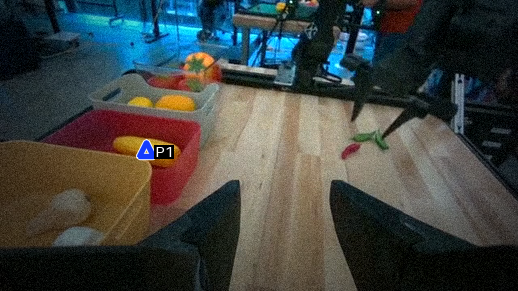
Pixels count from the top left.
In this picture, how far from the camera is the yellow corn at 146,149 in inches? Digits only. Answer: 15.7
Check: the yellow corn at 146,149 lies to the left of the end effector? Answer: yes
